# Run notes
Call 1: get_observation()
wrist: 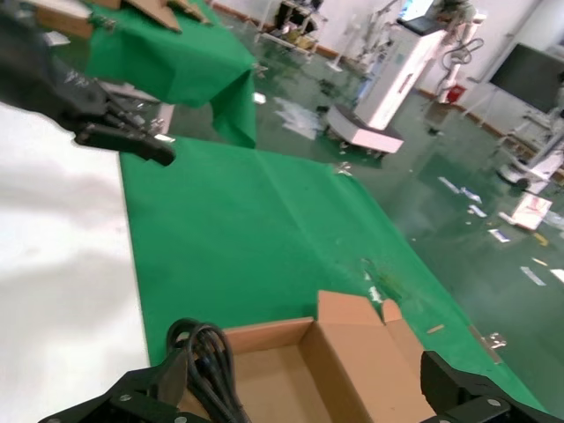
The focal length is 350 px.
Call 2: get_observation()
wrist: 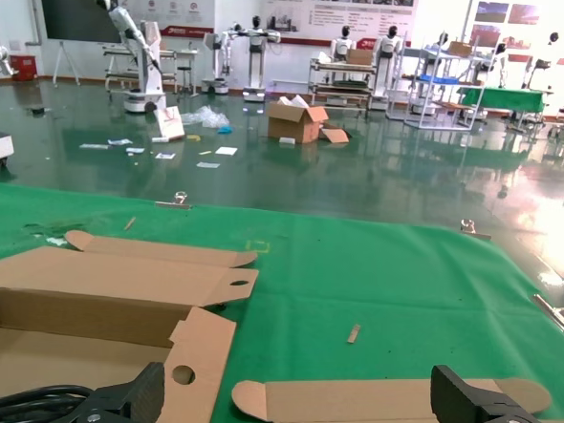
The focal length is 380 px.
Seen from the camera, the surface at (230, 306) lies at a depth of 1.6 feet.
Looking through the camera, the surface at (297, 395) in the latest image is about 1.2 feet away.
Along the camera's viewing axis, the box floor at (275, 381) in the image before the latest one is 1.3 feet out.
